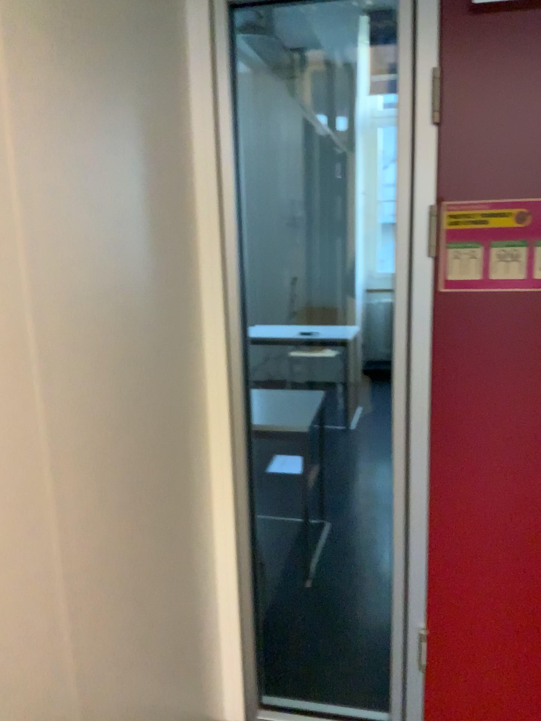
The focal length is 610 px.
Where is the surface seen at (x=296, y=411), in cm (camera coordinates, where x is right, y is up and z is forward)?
(13, -29, 304)

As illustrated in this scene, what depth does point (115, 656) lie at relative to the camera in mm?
1170

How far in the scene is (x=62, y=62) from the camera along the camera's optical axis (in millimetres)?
967

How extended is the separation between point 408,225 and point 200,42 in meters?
0.68

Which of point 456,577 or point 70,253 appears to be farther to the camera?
point 456,577

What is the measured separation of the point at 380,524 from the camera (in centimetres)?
326

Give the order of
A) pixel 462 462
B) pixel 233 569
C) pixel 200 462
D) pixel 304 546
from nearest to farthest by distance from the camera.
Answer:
1. pixel 462 462
2. pixel 200 462
3. pixel 233 569
4. pixel 304 546

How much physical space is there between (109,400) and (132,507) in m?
0.25

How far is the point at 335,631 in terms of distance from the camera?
2.39 m

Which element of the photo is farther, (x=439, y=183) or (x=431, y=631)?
(x=431, y=631)

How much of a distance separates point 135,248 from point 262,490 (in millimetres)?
2650

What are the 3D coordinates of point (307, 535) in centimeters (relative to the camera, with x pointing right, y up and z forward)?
(20, -95, 315)

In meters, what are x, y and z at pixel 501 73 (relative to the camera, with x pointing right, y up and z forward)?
(0.52, 0.62, 1.35)

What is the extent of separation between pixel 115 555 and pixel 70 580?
160mm

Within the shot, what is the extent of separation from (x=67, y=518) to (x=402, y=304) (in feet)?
3.06

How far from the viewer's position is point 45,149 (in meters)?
0.92

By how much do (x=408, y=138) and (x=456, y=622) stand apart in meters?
1.27

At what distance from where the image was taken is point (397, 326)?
1.54 meters

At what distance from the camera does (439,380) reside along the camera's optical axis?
152cm

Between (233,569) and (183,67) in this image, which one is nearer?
(183,67)

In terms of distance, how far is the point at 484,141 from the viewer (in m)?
1.38

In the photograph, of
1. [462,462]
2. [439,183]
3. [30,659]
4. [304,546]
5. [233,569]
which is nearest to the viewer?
[30,659]

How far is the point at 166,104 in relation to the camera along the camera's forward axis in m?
1.38
